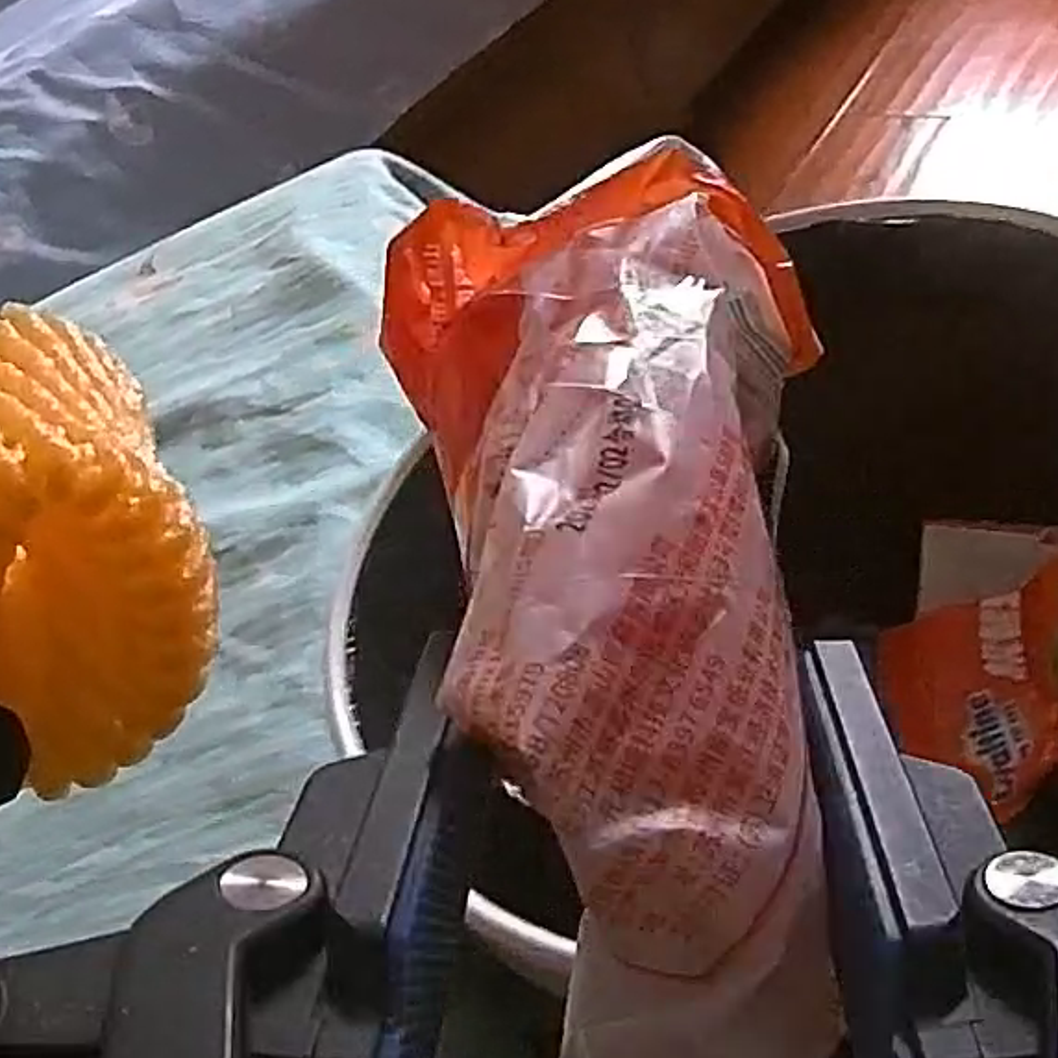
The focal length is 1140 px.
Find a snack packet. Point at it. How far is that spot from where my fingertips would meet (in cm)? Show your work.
Where the fingertips would meet: pixel (639, 689), depth ≈ 12.9 cm
Snack packet: pixel (590, 361), depth ≈ 12.0 cm
Ahead = object depth - fingertip depth = 12.0 - 12.9 = -0.9 cm
Right of the fingertips ≈ -0.5 cm
Down from the fingertips ≈ -3.8 cm
Straight-line distance = √(ahead² + right² + down²) = √((-0.9)² + (-0.5)² + (-3.8)²) = 3.9 cm
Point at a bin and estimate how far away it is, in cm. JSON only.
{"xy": [1012, 369], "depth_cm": 27.7}
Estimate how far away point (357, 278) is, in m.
0.421
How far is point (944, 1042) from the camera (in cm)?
6.6
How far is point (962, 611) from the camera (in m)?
0.241
